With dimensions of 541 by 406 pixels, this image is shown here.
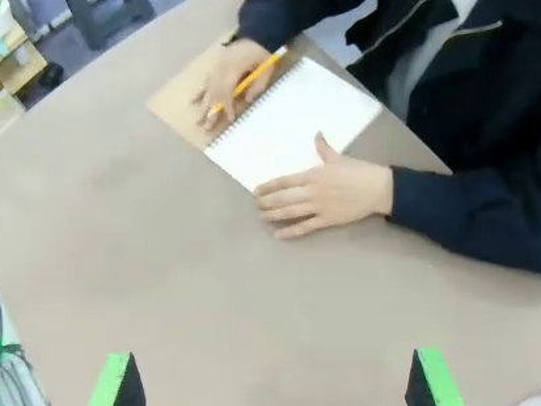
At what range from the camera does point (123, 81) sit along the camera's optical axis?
28.59 inches

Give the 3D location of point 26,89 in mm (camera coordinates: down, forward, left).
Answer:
(-527, 1922, 1101)

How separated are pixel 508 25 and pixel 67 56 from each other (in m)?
2.041

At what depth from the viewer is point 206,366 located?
529 mm

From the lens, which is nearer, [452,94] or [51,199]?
[452,94]

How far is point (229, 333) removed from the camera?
541mm

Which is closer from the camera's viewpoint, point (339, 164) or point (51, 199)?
point (339, 164)

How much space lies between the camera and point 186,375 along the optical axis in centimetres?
52.8

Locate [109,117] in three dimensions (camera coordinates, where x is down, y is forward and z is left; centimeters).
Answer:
(-13.4, 70.0, 24.8)

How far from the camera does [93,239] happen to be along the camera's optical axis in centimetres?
61.8

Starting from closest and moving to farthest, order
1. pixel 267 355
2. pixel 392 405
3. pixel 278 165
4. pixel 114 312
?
pixel 392 405
pixel 267 355
pixel 114 312
pixel 278 165

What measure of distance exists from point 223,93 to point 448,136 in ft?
1.038

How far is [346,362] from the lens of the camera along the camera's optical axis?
0.508 m

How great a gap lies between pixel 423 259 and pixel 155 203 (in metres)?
0.352

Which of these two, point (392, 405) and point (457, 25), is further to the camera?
point (457, 25)

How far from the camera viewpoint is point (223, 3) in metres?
0.771

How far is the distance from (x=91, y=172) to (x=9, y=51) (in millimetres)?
1407

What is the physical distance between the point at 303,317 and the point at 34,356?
14.36 inches

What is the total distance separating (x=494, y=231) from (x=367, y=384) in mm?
223

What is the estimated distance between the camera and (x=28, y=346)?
570 millimetres

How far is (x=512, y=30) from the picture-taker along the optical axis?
1.519ft

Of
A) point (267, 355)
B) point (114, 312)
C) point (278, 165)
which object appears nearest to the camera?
point (267, 355)

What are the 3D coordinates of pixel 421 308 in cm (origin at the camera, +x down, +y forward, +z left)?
(12.0, 52.0, -17.3)
